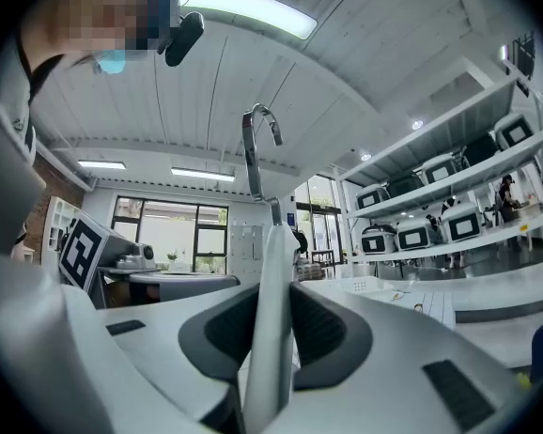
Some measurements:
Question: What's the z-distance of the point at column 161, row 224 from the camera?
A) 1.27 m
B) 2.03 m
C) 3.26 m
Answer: C) 3.26 m

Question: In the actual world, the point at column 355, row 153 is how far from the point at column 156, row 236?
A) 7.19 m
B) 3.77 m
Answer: A) 7.19 m

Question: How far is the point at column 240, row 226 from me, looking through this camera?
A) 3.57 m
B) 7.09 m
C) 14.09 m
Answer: A) 3.57 m

